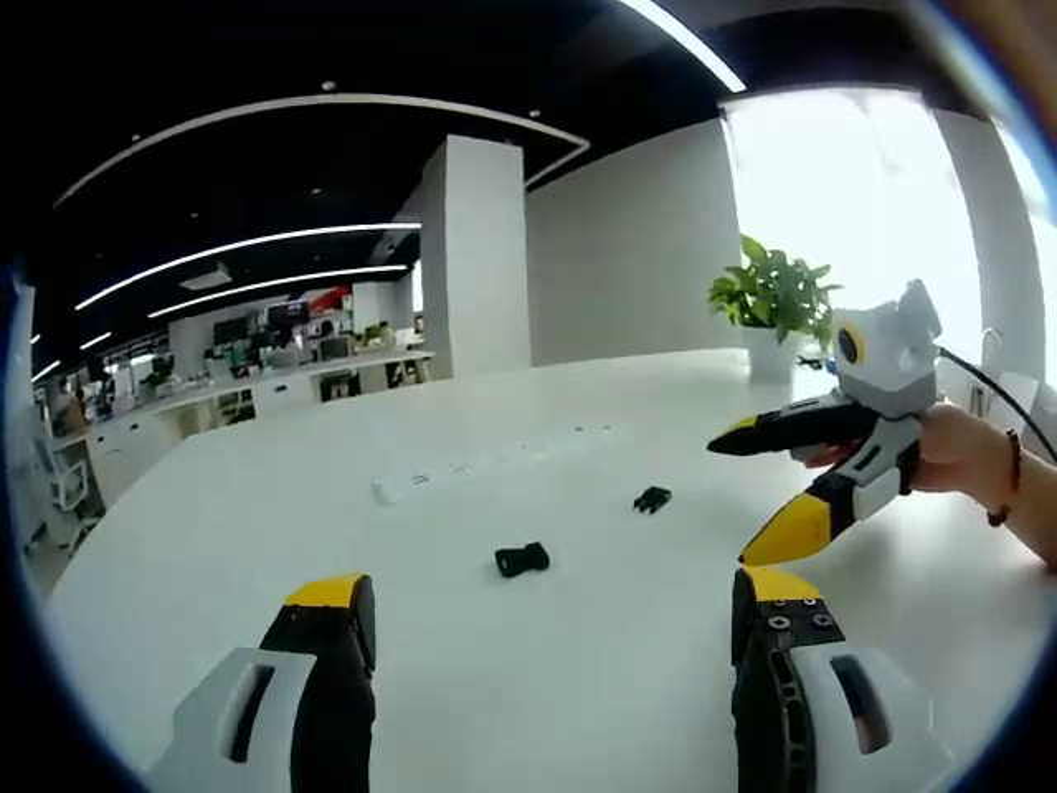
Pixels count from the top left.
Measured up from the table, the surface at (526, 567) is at 0 inches.
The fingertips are 2 inches off the table.
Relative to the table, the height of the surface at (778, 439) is 2 inches.
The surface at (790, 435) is 2 inches above the table.
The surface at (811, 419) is 3 inches above the table.
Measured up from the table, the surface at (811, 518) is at 2 inches.
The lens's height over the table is 5 inches.
